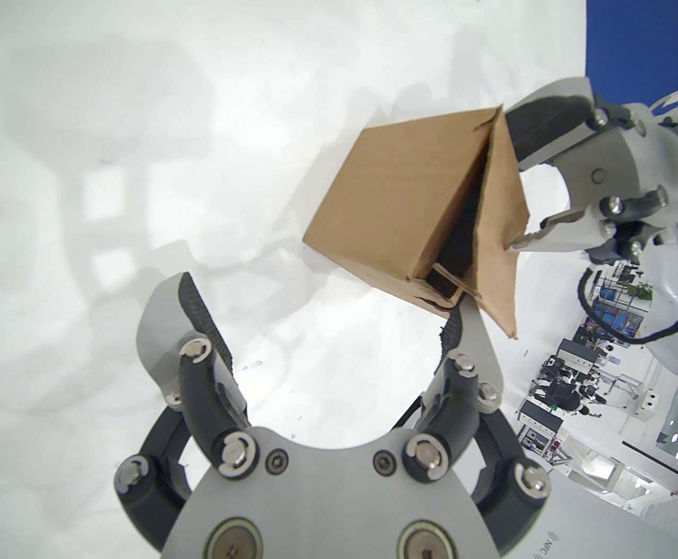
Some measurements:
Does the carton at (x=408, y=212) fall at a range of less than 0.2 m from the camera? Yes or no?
yes
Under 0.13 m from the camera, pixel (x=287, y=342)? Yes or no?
no
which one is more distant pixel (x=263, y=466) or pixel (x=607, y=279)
pixel (x=607, y=279)
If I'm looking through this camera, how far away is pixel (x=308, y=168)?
0.143 m
